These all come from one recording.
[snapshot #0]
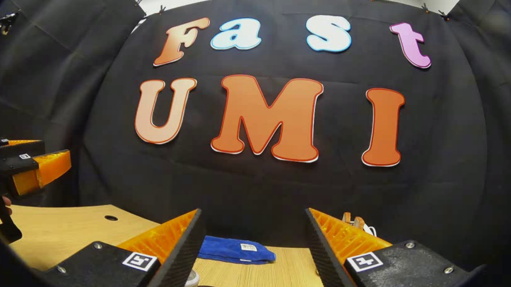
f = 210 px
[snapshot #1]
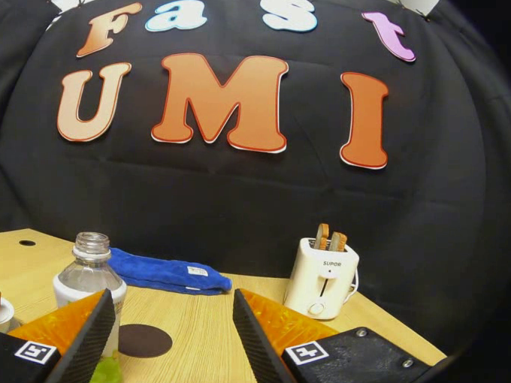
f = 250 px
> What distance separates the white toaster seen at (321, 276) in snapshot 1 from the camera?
397 mm
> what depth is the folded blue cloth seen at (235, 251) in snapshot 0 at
535 mm
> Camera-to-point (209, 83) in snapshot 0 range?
751 mm
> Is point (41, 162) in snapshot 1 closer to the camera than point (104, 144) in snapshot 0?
Yes
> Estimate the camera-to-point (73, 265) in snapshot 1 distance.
140 mm
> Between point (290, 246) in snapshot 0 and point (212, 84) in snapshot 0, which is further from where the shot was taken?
Point (212, 84) in snapshot 0
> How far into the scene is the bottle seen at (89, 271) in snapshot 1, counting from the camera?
139 mm
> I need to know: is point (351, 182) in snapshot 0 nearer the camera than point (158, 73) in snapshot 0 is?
Yes
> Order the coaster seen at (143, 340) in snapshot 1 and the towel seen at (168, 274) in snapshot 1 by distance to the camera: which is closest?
The coaster
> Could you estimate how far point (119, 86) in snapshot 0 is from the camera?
885 mm
